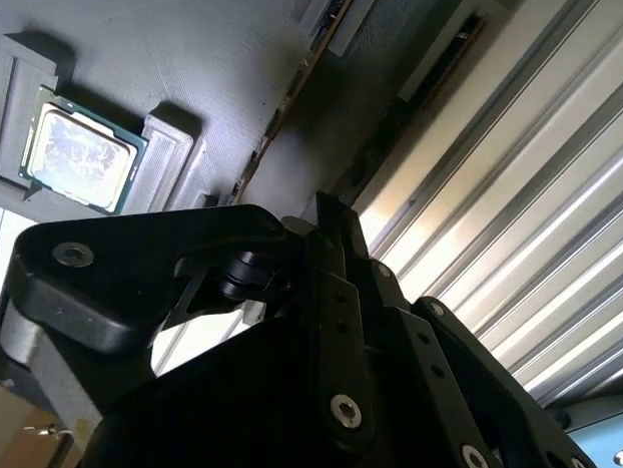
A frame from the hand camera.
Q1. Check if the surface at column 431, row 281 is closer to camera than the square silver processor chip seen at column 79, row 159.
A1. No.

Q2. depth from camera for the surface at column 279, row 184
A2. Close to 16 centimetres.

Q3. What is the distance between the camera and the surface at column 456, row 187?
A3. About 17 centimetres from the camera.

